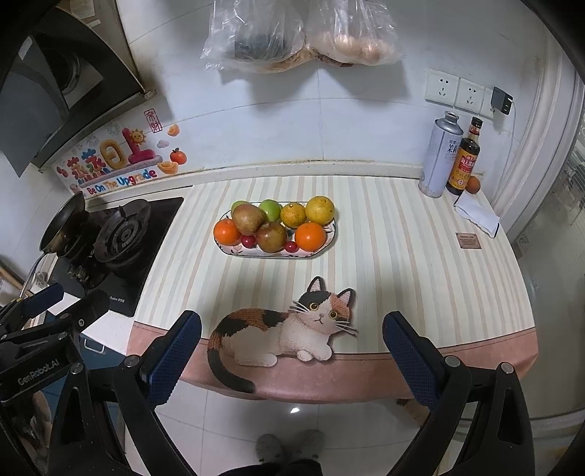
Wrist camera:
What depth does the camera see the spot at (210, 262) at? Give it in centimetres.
Its depth is about 50.0 centimetres.
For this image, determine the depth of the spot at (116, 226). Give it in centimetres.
60.1 centimetres.
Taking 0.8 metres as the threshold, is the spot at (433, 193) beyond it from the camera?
Nope.
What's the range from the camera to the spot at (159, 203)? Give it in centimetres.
About 66.5 centimetres from the camera.
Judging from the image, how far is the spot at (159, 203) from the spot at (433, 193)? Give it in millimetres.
The distance is about 852 millimetres.
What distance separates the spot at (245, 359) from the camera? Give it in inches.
I'd estimate 14.5 inches.
